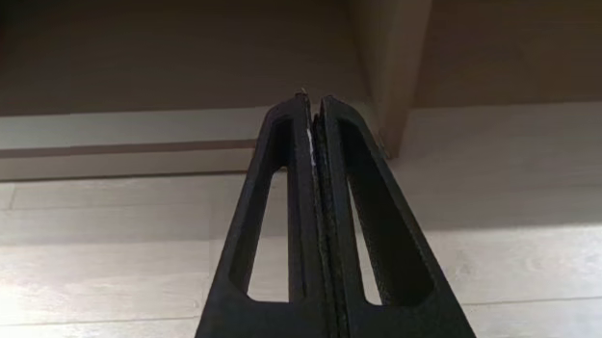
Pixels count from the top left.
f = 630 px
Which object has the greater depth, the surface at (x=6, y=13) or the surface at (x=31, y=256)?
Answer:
Of the surface at (x=6, y=13) and the surface at (x=31, y=256), the one with the larger depth is the surface at (x=6, y=13).
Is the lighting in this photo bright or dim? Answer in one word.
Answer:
Dim
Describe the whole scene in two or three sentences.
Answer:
A black two-fingered gripper with cut-out openings points forward from the bottom of the view, its fingertips close together. Beyond it is a brown, wood-like piece of furniture with an upright panel, standing over a pale plank floor. Shadows fall across the floor and the inside of the furniture is dark.
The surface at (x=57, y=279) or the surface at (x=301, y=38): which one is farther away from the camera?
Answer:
Between the surface at (x=57, y=279) and the surface at (x=301, y=38), the more distant from the lens is the surface at (x=301, y=38).
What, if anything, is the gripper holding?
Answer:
The gripper isn't holding anything.
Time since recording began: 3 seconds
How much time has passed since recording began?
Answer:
3 seconds have passed since recording began.
